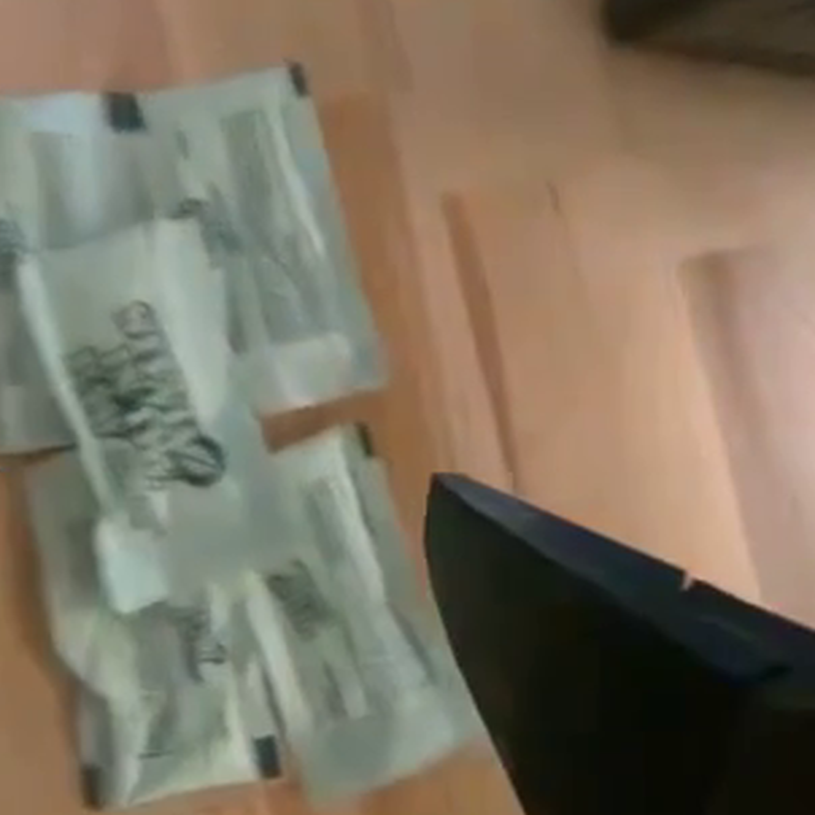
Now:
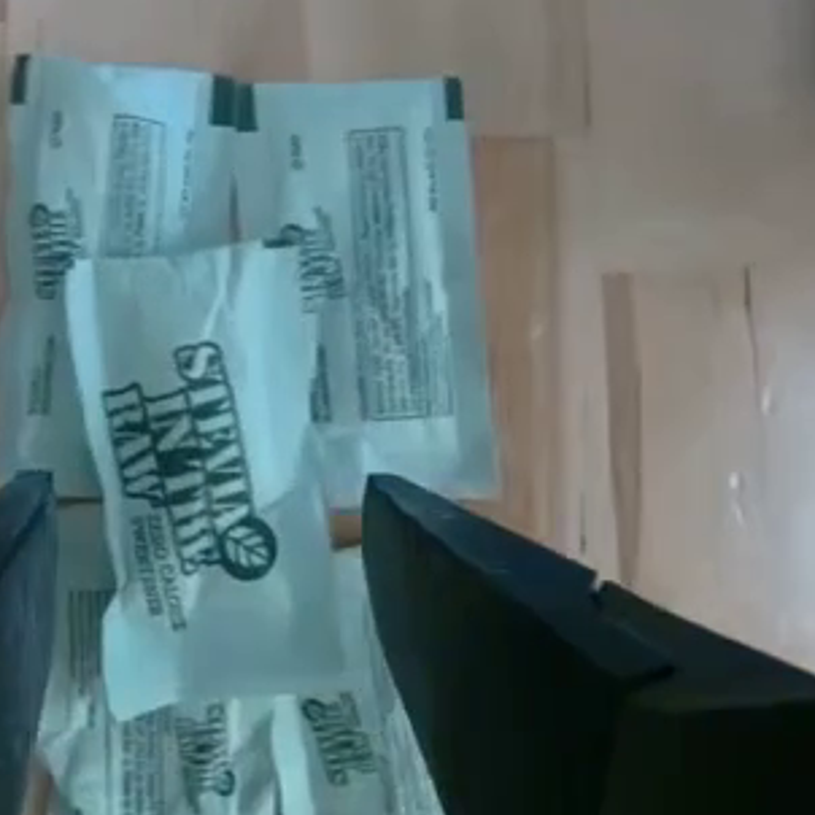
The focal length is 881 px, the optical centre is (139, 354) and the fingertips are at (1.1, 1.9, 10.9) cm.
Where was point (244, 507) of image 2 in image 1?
[192, 428]
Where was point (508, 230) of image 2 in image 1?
[359, 176]
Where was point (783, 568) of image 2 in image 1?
[620, 393]
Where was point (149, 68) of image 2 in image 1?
[53, 96]
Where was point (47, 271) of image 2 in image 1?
[1, 269]
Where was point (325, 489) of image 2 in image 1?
[252, 404]
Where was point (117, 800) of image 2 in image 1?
[135, 684]
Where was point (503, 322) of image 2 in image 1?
[368, 249]
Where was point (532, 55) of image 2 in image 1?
[352, 35]
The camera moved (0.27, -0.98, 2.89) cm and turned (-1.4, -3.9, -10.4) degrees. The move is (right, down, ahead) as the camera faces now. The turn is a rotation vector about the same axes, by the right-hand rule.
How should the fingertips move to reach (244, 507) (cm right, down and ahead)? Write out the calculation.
In image 1: (192, 428)
Lens distortion: small
Without the rotation = (192, 428) rotated by (1.4, 3.9, 10.4) degrees = (240, 421)
Shift in y = 421 - 507 = -86 px
Pixels from centre = 421 - 354 = 67 px
Depth = (focal length · move down - pixels from centre · move ahead) / shift = (881 · (-0.98) - 67 · 2.89) / (-86) = (-863.38 - 193.63) / (-86) = -1057.01 / (-86) = 12.3 cm
Right of the camera = (x - centre x) · depth / focal length = (244 - 139) · 12.3 / 881 = 1.5 cm
Down from the camera = (y - centre y) · depth / focal length = (507 - 354) · 12.3 / 881 = 2.1 cm
From the fingertips = (right, down, depth) - fingertips = (1.5, 2.1, 12.3) - (1.1, 1.9, 10.9) = (0.4, 0.2, 1.4) cm
Between the fingers? maybe
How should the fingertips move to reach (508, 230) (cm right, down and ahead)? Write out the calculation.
In image 1: (359, 176)
Lens distortion: small
Without the rotation = (359, 176) rotated by (1.4, 3.9, 10.4) degrees = (456, 199)
Shift in x = 456 - 508 = -52 px
Pixels from centre = 456 - 139 = 317 px
Depth = (focal length · move right - pixels from centre · move ahead) / shift = (881 · 0.27 - 317 · 2.89) / (-52) = (237.87 - 916.13) / (-52) = -678.26 / (-52) = 13.0 cm
Right of the camera = (x - centre x) · depth / focal length = (508 - 139) · 13.0 / 881 = 5.4 cm
Down from the camera = (y - centre y) · depth / focal length = (230 - 354) · 13.0 / 881 = -1.8 cm
From the fingertips = (right, down, depth) - fingertips = (5.4, -1.8, 13.0) - (1.1, 1.9, 10.9) = (4.3, -3.7, 2.1) cm
Between the fingers? no
